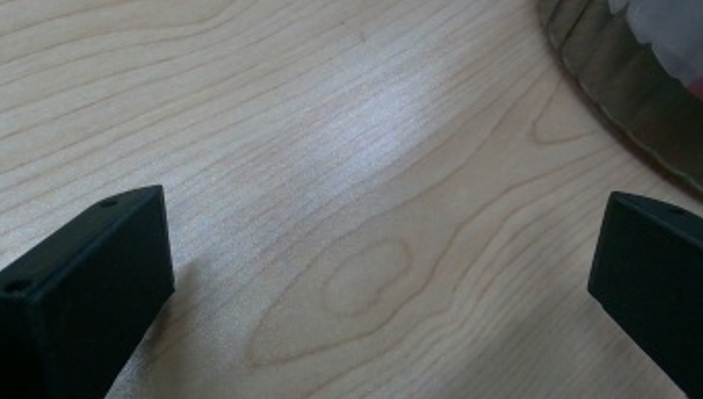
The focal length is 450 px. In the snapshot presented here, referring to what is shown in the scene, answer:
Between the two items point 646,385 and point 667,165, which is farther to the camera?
point 667,165

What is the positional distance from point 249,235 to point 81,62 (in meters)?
0.07

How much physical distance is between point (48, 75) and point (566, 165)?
0.15m

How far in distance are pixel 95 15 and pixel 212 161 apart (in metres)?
0.07

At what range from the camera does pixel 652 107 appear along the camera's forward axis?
12.2 cm

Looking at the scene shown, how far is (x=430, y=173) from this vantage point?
12.1 centimetres

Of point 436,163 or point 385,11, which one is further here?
point 385,11

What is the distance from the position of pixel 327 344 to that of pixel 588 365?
5.9cm

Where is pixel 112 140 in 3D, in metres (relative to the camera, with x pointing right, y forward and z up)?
(-0.062, 0.114, 0.015)

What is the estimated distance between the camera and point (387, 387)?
0.10 metres

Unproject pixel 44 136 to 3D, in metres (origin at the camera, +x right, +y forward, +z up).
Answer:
(-0.079, 0.112, 0.016)

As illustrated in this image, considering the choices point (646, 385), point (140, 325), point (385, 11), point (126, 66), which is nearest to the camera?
point (140, 325)

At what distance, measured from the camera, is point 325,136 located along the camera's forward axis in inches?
4.84

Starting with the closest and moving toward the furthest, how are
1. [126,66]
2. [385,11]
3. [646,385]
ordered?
1. [646,385]
2. [126,66]
3. [385,11]

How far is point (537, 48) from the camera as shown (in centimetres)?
15.0

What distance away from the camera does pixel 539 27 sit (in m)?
0.15

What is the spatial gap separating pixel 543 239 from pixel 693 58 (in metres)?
0.06

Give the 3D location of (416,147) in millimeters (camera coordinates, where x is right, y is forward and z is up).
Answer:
(18, 125, 15)

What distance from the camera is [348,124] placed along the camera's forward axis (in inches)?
4.94

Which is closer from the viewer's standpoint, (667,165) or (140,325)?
(140,325)

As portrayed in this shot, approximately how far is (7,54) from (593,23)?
17.0 centimetres

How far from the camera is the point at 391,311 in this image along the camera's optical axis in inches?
4.03

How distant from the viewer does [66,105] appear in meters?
0.12
